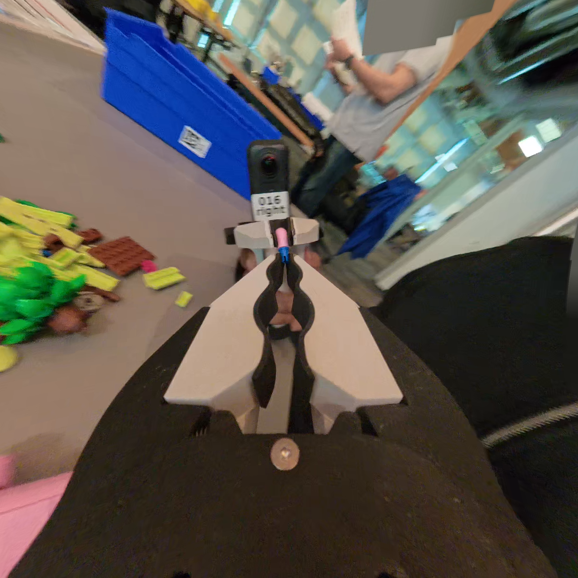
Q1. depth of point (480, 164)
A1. roughly 3.446 metres

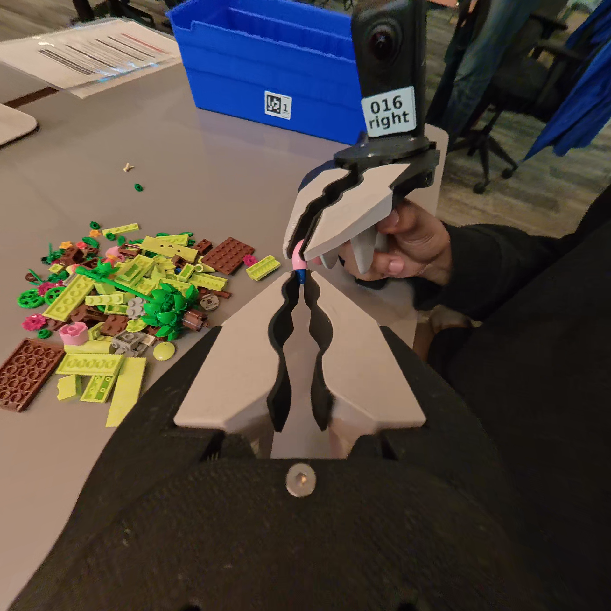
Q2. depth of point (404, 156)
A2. roughly 0.178 metres

